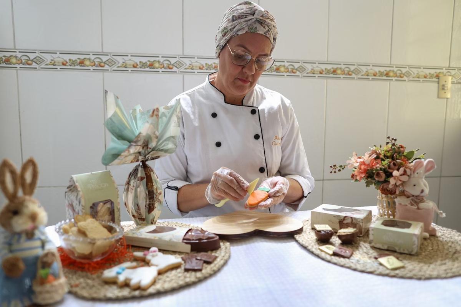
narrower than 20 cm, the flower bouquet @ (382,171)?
No
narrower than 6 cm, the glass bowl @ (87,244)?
No
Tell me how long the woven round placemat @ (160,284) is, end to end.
37.1 cm
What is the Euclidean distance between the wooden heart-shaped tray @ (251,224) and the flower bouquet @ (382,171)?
42.4 cm
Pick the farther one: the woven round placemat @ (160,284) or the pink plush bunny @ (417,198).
The pink plush bunny
